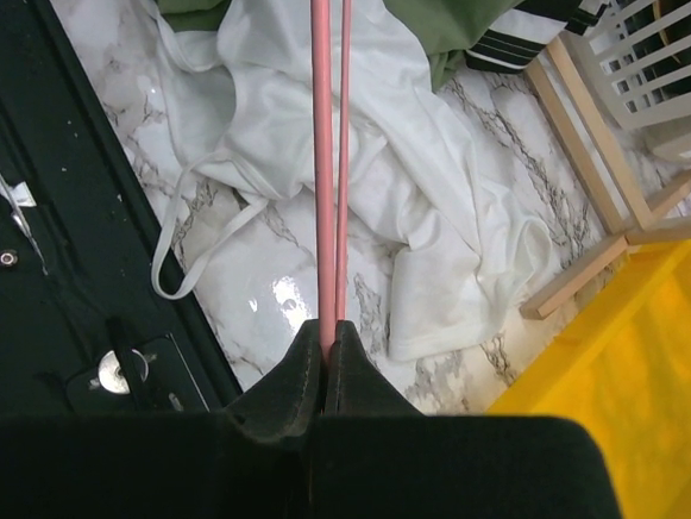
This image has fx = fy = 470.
Query: What is the distance between the camera and the spot at pixel [95, 236], in inches? Roughly is fine.
Result: 12 inches
Query: What distance is the spot at pixel [221, 72] from the camera at, in inches? Roughly is fine.
Result: 13 inches
Query: Kindly provide the distance between the spot at pixel [651, 277] and the spot at pixel [221, 72]. Measure in inches. Roughly is fine.
Result: 15 inches
Query: The spot at pixel [242, 26] is how far from the camera, in inches? Roughly is fine.
Result: 12 inches
